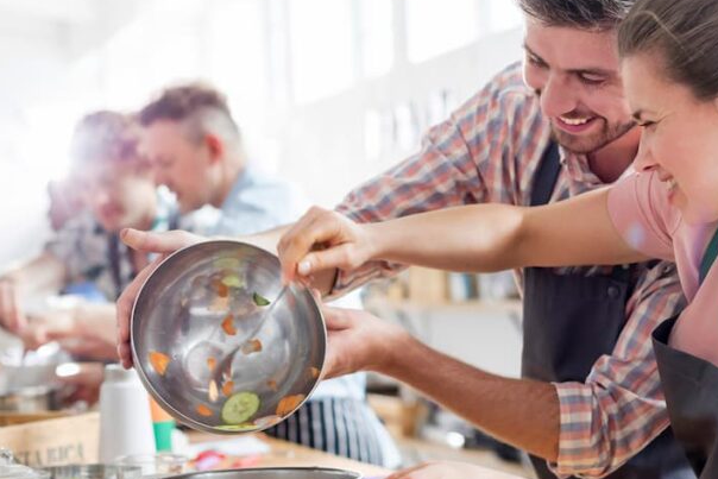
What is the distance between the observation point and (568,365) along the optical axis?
220 cm

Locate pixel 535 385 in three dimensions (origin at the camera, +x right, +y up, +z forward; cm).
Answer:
(24, -20, 192)

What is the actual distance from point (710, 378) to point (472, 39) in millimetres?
4942

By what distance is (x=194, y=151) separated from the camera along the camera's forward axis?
365cm

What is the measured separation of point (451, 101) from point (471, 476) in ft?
16.2

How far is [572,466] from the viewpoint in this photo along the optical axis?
1911 millimetres

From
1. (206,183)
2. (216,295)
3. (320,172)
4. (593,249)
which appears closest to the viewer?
(216,295)

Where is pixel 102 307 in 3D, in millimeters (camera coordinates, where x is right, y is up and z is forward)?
(-643, -170, 3493)

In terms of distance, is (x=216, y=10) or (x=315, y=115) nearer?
(x=315, y=115)

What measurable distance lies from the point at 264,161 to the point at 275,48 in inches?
35.1

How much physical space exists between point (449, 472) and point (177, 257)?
0.44 m

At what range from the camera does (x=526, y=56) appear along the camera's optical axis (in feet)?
6.75

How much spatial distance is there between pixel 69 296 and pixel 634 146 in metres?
3.18

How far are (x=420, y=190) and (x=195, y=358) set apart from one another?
0.75 meters

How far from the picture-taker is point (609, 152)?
2.13 meters

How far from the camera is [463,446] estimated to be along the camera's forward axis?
5.69 m

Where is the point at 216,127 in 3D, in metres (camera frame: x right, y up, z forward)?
(-0.38, 0.30, 3.67)

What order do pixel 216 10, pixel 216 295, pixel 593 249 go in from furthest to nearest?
pixel 216 10, pixel 593 249, pixel 216 295

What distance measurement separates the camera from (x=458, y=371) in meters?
1.91

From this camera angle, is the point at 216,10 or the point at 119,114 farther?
the point at 216,10

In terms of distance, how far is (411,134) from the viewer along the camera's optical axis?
6.72m

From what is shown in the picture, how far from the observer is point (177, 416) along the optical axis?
5.43 feet

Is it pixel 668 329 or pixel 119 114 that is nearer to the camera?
pixel 668 329
